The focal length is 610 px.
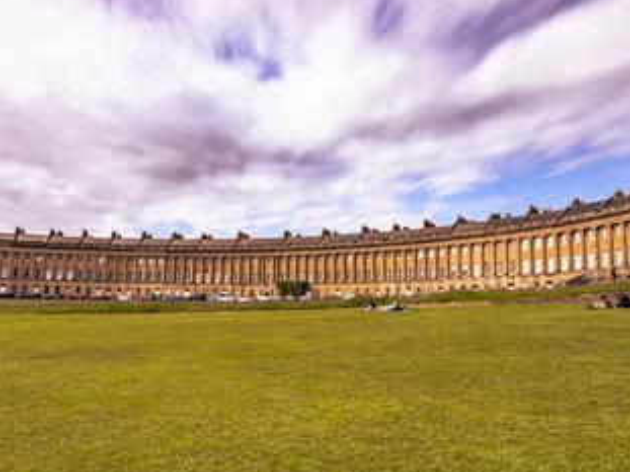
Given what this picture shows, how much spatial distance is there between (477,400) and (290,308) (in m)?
52.9

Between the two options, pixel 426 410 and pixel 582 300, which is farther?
pixel 582 300

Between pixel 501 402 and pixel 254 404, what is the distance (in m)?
4.54

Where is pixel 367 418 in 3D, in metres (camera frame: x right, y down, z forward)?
(0.88, 3.04, 10.44)

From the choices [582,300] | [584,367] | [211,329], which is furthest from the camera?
[582,300]

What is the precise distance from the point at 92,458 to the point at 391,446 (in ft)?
13.6

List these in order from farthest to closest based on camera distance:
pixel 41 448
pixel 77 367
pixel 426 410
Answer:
pixel 77 367 → pixel 426 410 → pixel 41 448

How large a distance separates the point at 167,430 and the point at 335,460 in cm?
310

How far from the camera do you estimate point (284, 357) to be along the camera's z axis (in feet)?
60.6

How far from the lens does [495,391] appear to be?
12.2 meters

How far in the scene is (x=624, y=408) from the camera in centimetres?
1047

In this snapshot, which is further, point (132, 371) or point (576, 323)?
point (576, 323)

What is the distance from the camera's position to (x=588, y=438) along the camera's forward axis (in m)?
8.85

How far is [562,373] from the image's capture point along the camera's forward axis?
13.8 m

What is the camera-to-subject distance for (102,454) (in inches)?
344

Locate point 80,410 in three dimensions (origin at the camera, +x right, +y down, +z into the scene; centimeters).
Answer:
(-437, 323, 1158)

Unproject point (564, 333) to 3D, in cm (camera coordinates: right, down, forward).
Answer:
(892, 346, 2220)

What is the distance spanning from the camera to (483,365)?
15503mm

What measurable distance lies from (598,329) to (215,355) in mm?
14122

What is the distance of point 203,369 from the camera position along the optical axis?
1632cm

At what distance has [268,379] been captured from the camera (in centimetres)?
1440

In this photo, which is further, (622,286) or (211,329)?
(622,286)

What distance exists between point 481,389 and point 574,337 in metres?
9.86
